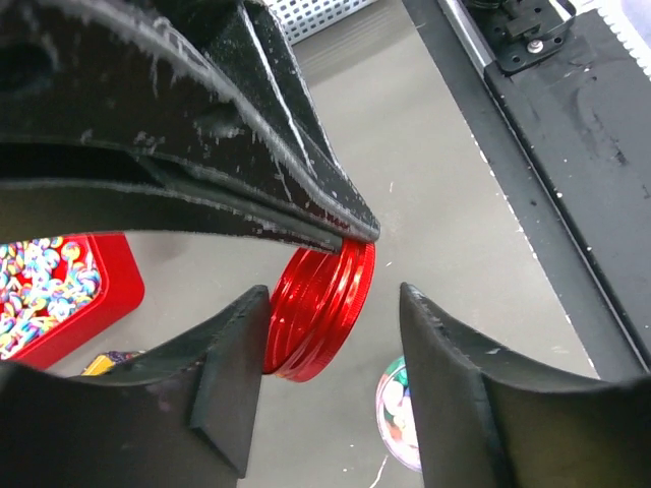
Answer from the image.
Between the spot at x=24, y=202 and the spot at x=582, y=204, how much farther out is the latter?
0.279 meters

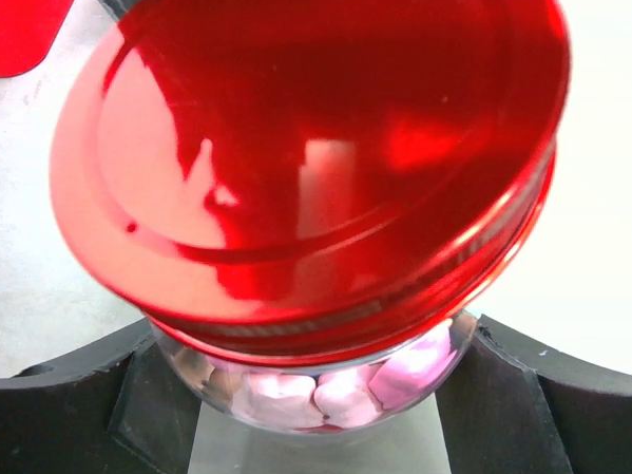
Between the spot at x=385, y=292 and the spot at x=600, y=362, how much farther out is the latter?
0.114 meters

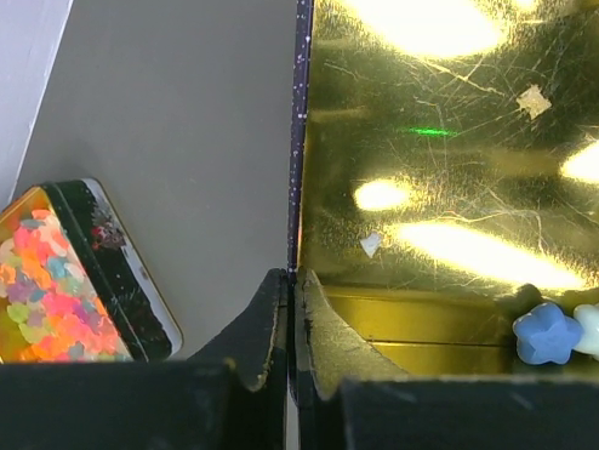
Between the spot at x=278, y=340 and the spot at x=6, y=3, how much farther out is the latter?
0.250 meters

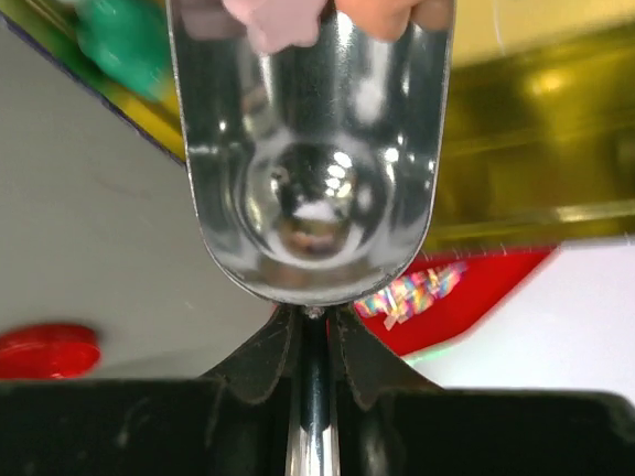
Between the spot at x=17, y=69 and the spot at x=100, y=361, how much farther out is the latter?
0.181 meters

